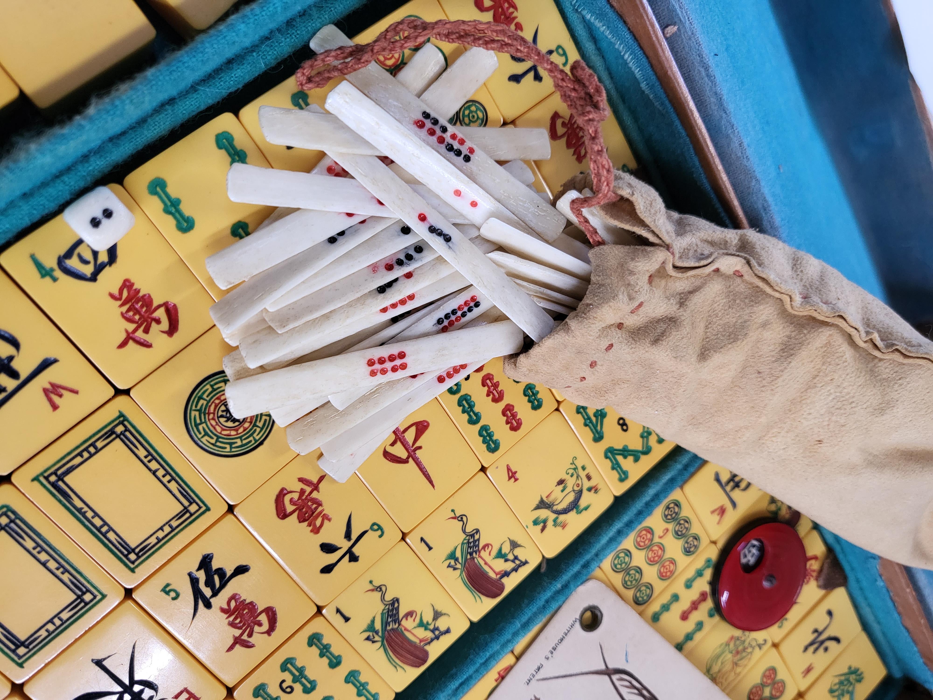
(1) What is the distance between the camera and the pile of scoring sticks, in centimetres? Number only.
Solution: 13.3
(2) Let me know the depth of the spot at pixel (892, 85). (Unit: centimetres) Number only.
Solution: 18.0
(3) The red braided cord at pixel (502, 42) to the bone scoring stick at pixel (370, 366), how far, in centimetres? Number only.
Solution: 6.2
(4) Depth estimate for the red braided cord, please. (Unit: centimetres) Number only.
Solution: 11.9
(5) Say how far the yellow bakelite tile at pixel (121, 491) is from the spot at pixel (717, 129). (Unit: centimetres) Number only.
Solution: 14.9
